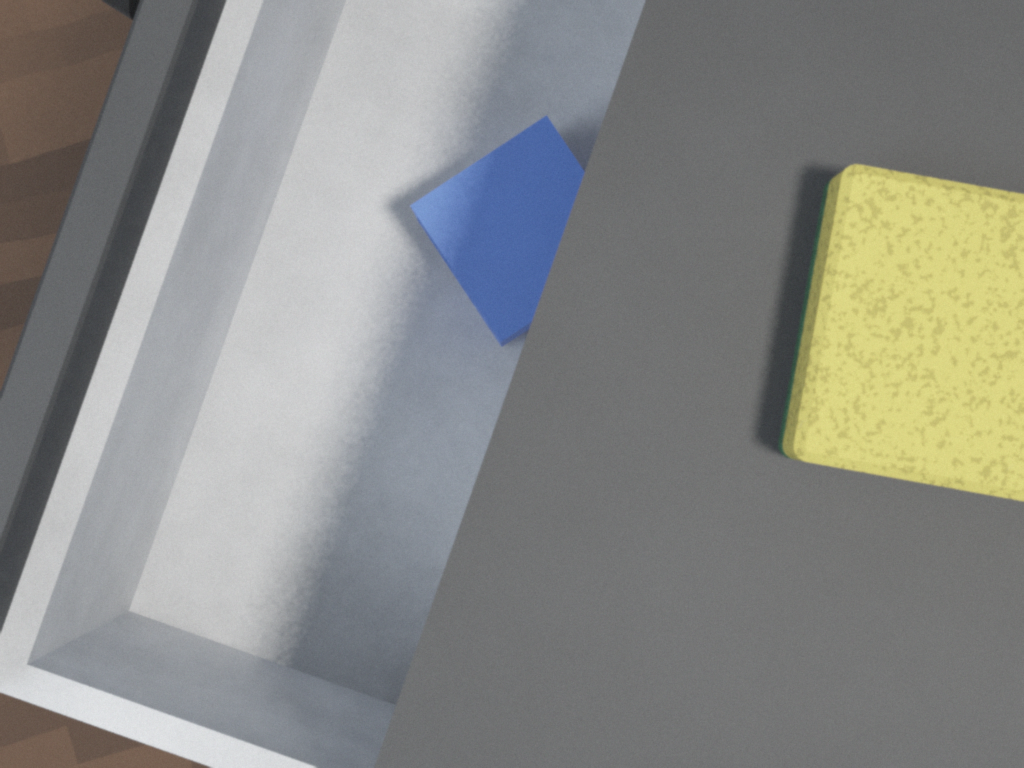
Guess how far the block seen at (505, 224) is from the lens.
Judging by eye, the block seen at (505, 224) is 52.9 centimeters from the camera.
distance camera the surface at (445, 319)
The distance between the camera and the surface at (445, 319) comes out to 57.3 centimeters.
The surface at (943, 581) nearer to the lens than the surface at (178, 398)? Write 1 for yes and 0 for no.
1
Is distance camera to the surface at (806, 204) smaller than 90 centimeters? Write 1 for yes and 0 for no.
1
